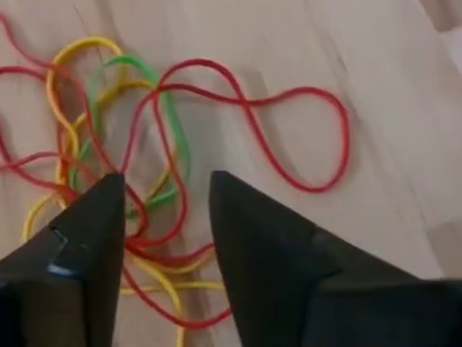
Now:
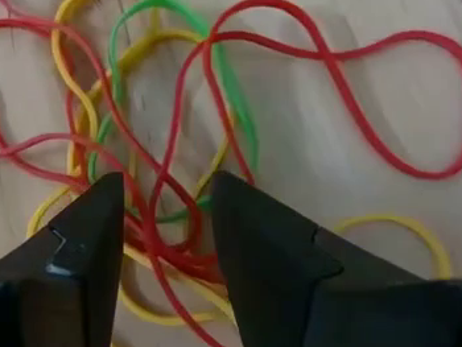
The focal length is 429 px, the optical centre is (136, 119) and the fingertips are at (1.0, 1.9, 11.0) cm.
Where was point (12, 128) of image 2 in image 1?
[15, 148]
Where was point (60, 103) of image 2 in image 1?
[51, 130]
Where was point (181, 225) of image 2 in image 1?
[136, 221]
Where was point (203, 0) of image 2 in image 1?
[158, 58]
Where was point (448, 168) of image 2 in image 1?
[325, 184]
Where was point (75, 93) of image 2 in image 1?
[63, 123]
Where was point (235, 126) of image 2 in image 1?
[176, 151]
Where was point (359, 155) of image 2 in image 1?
[265, 174]
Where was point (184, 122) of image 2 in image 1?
[139, 147]
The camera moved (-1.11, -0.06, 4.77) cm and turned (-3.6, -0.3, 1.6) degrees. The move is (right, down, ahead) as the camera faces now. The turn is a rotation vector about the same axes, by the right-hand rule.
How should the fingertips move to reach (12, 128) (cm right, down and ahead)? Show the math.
Same point in image 1: (15, 148)
Lens distortion: small
Corrected for the turn = (15, 148) rotated by (3.6, 0.3, -1.6) degrees = (18, 124)
Parallax in x = 18 - 12 = 6 px, too small to triangulate
Estimated depth ≈ 13.7 cm
Right of the camera = (x - centre x) * depth / focal length = (12 - 136) * 13.7 / 429 = -4.0 cm
Down from the camera = (y - centre y) * depth / focal length = (128 - 119) * 13.7 / 429 = 0.3 cm
Offset = (right, down, depth) - fingertips = (-4.0, 0.3, 13.7) - (1.0, 1.9, 11.0) = (-5.0, -1.6, 2.7) cm
If I closed now, would that point be between the fingertips? no
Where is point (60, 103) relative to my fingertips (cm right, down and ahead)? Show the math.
Same point in image 1: (51, 130)
Lens distortion: small
Corrected for the turn = (51, 130) rotated by (3.6, 0.3, -1.6) degrees = (53, 105)
Parallax in x = 53 - 60 = -7 px, too small to triangulate
Estimated depth ≈ 13.6 cm
Right of the camera = (x - centre x) * depth / focal length = (60 - 136) * 13.6 / 429 = -2.4 cm
Down from the camera = (y - centre y) * depth / focal length = (103 - 119) * 13.6 / 429 = -0.5 cm
Offset = (right, down, depth) - fingertips = (-2.4, -0.5, 13.6) - (1.0, 1.9, 11.0) = (-3.4, -2.4, 2.6) cm
If I closed now, would that point be between the fingertips? no
